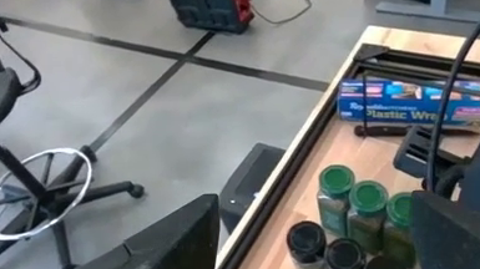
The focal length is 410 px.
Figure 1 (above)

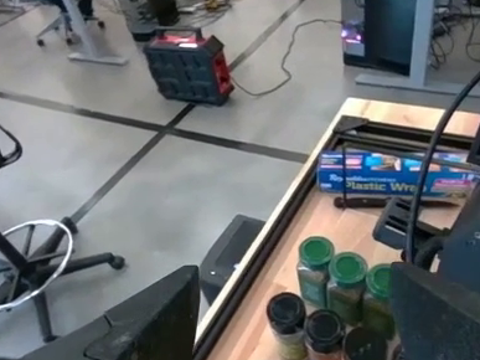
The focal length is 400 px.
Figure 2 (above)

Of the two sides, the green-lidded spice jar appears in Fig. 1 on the right.
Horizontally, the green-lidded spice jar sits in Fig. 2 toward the right.
